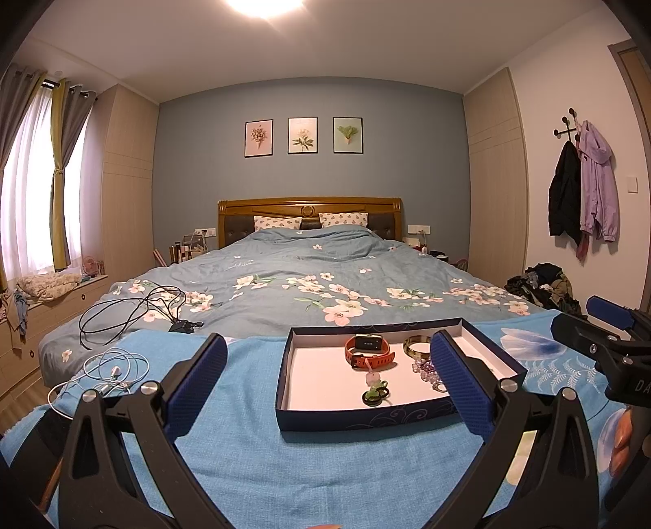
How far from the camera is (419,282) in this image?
3.493ft

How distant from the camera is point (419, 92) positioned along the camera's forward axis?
2.194m

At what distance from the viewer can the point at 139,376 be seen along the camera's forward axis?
24.6 centimetres

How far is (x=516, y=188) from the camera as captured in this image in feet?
5.451

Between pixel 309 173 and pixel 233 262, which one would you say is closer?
pixel 233 262

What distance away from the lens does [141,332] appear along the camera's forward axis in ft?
1.209

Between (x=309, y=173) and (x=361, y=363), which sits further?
(x=309, y=173)

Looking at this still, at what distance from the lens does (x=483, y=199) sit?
217.9 centimetres

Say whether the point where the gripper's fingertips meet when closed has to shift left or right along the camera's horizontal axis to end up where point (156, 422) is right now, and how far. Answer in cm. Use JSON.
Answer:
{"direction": "left", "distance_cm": 4.7}

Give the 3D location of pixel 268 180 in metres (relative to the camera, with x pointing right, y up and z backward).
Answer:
(-0.590, 0.815, -2.353)

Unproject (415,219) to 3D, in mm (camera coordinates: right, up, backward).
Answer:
(903, 444, -2460)

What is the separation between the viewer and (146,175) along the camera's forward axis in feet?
7.135

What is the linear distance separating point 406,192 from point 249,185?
159.2 centimetres

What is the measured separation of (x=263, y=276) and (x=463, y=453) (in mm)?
905

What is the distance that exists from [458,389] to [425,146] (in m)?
2.758

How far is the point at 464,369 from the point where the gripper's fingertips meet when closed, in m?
0.074

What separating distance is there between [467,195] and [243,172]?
2422 mm

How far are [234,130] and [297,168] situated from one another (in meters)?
0.833

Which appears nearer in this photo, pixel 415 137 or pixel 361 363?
pixel 361 363

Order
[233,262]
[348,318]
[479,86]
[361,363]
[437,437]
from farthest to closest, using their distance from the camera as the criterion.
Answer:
[479,86] > [233,262] > [348,318] > [361,363] > [437,437]

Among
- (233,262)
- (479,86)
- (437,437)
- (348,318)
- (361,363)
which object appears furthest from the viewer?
(479,86)

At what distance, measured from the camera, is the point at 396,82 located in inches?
85.52

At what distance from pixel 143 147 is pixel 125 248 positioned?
1161mm

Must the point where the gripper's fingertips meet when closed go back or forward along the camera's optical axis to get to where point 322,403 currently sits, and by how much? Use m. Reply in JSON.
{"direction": "forward", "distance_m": 0.121}

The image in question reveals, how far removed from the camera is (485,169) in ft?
6.815

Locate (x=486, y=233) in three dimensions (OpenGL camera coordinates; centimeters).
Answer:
(161.1, 29.6, -217.1)

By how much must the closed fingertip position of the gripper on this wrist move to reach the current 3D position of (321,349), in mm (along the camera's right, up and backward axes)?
(-11, -99, -241)
